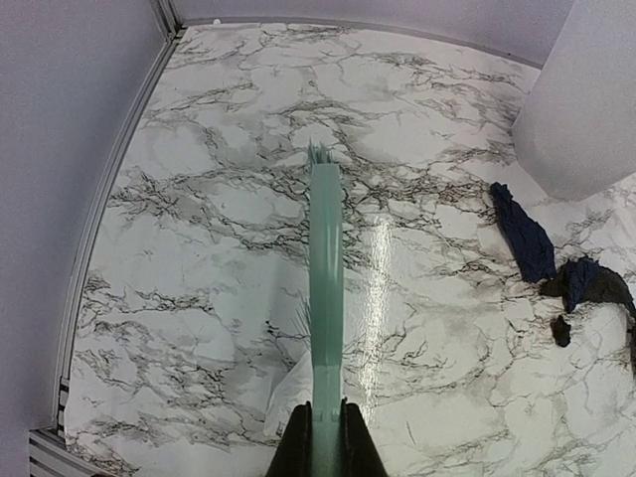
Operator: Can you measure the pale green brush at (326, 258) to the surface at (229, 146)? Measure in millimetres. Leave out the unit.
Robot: 360
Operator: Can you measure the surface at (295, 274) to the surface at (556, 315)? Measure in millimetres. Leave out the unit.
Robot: 326
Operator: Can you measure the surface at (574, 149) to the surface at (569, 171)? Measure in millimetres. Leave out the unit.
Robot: 39
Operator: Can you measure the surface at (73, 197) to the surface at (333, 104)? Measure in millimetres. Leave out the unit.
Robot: 387
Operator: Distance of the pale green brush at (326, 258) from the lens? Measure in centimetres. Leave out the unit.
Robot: 9.5
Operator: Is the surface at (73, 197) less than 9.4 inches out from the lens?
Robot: nope
